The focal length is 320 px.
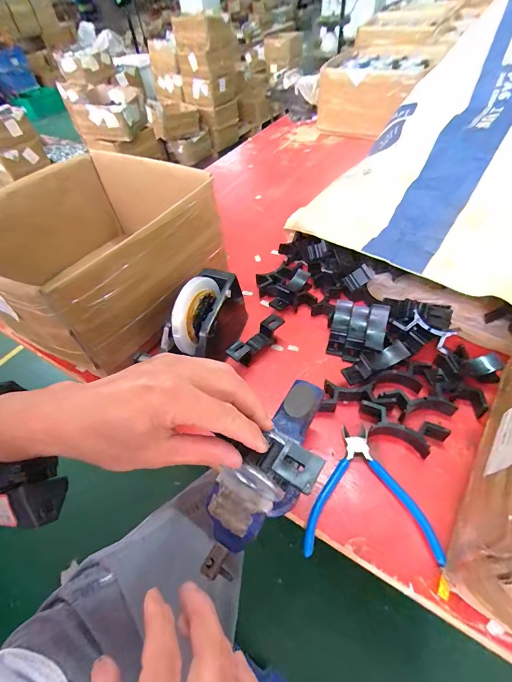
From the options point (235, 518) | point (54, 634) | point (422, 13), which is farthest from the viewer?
point (422, 13)

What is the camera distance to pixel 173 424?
20.0 cm

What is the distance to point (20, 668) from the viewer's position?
328mm

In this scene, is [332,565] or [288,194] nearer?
[288,194]

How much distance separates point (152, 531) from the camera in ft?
1.511

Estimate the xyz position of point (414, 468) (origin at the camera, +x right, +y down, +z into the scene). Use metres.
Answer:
(0.181, 0.147, 0.363)

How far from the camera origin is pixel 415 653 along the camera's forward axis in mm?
908

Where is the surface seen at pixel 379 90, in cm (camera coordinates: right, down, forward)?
(35.5, -72.2, 91.1)

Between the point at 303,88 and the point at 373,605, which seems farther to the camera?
the point at 303,88

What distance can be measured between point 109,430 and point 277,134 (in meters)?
1.164

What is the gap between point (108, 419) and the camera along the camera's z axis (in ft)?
0.655

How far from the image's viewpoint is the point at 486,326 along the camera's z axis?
1.624 feet

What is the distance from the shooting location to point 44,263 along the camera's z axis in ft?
2.096

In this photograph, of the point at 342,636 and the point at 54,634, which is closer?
the point at 54,634

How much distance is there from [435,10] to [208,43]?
4.763 ft

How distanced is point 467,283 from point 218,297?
34.8cm

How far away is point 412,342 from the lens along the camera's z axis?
464 mm

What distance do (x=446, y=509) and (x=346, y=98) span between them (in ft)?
3.712

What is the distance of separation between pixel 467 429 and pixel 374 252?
271mm

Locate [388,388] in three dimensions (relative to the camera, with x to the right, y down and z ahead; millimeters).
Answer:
(180, 64, 429)

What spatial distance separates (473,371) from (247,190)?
66.9 cm

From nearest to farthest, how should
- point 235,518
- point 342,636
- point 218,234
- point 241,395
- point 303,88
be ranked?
point 241,395 < point 235,518 < point 218,234 < point 342,636 < point 303,88

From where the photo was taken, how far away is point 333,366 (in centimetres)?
46.7
